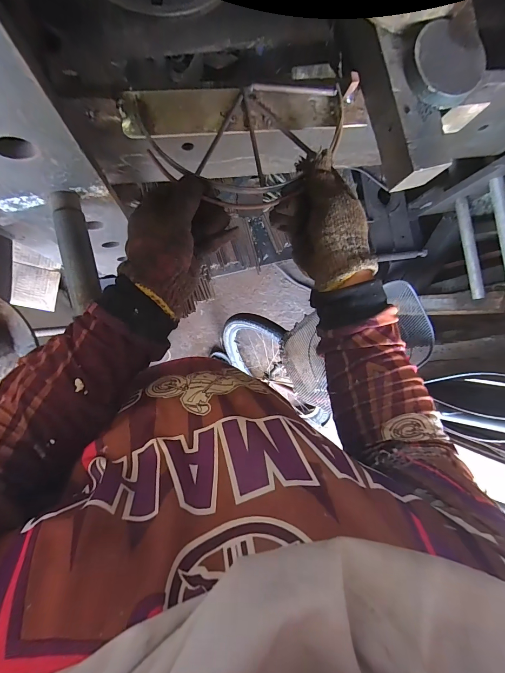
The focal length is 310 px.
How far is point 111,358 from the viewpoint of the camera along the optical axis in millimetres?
279

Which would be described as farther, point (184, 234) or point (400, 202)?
point (400, 202)

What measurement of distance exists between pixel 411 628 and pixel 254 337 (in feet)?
3.86

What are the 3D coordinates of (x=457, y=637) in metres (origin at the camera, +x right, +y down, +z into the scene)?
(0.080, 0.117, 0.121)

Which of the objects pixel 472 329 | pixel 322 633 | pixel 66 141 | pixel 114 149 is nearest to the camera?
pixel 322 633

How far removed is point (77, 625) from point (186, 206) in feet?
1.01

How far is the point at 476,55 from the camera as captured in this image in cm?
32.5

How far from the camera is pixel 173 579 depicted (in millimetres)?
156

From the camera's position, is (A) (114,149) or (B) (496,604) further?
(A) (114,149)

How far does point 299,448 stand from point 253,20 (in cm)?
64.6

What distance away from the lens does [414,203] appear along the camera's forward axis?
97.4cm

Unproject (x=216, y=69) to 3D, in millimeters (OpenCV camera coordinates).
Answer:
(-146, -1068, 1242)

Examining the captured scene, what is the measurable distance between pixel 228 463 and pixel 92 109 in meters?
0.41

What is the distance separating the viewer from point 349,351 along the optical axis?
0.34 meters

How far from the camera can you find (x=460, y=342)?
93.2 cm

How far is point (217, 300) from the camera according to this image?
131.3 centimetres

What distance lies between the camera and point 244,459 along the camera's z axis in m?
0.23

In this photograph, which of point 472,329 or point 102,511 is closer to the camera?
point 102,511

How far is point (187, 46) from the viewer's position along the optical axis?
0.50 m

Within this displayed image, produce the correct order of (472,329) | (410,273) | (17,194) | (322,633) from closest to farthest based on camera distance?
1. (322,633)
2. (17,194)
3. (472,329)
4. (410,273)

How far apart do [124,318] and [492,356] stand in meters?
0.97

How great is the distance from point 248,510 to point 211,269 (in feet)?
2.44

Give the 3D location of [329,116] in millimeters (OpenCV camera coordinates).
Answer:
(89, -257, 362)
